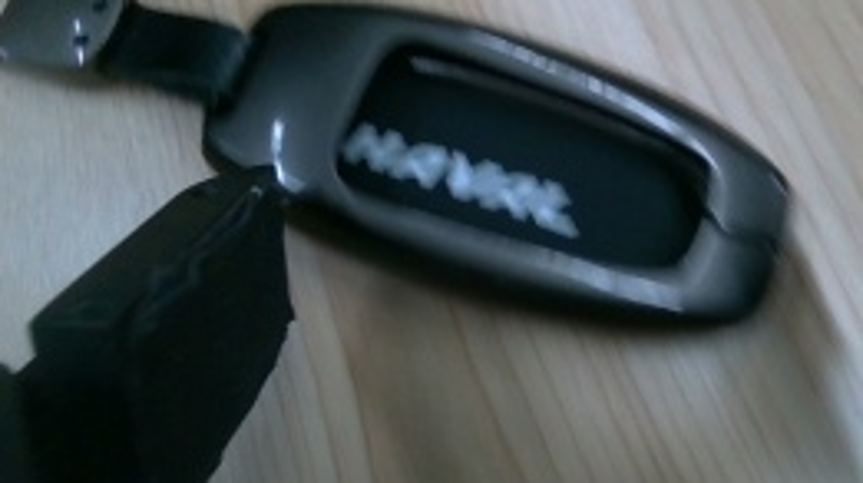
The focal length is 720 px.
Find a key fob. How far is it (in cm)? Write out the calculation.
Pixel: (497, 163)
Endpoints: (240, 81), (774, 245)
Size in the image = √((774 - 240)² + (245 - 81)²) = 559 px
True size ≈ 9.2 cm
Depth = focal length × true size / size in the image = 720 × 9.2 / 559 = 11.8 cm
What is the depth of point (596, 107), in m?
0.120
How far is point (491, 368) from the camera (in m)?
0.114
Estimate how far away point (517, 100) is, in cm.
12.2
